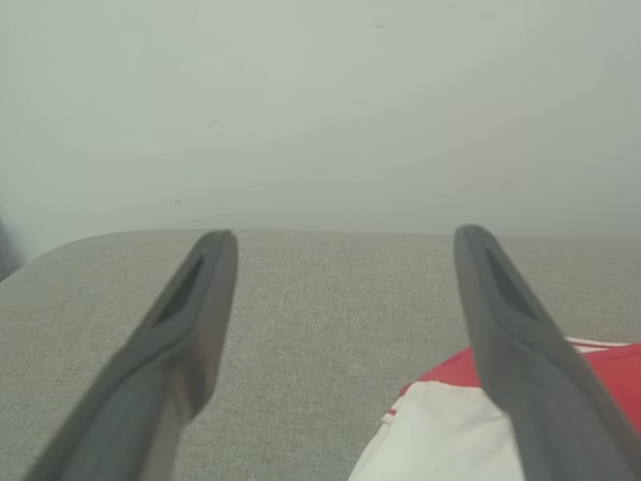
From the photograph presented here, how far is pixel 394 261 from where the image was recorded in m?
0.454

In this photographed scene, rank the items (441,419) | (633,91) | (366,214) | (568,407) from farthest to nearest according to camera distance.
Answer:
1. (366,214)
2. (633,91)
3. (441,419)
4. (568,407)

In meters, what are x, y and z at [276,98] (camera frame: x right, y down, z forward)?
(-0.052, -0.170, 0.664)

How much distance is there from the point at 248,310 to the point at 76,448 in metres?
0.331

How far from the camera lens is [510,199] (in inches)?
26.27

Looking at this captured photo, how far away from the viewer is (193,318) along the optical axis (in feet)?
0.279

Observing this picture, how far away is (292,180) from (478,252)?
0.626 m

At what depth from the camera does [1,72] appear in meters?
0.713

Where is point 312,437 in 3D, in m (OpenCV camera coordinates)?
(-0.003, 0.102, 0.293)

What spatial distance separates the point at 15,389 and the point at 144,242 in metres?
0.197

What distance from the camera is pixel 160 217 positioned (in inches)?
30.51

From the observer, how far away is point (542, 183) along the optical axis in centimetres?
65.0

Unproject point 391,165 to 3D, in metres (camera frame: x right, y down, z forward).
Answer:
(0.088, -0.093, 0.675)

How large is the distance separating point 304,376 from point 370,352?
0.044 meters

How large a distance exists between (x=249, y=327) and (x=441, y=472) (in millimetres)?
167

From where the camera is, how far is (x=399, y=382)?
322mm

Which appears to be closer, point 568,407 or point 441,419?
point 568,407

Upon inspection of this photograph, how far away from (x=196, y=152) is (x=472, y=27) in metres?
0.371

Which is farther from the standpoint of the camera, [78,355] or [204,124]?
[204,124]

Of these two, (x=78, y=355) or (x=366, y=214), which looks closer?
(x=78, y=355)

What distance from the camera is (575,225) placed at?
2.176 feet

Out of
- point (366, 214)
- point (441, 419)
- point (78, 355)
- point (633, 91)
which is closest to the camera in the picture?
point (441, 419)

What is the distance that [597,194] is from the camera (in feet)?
2.109
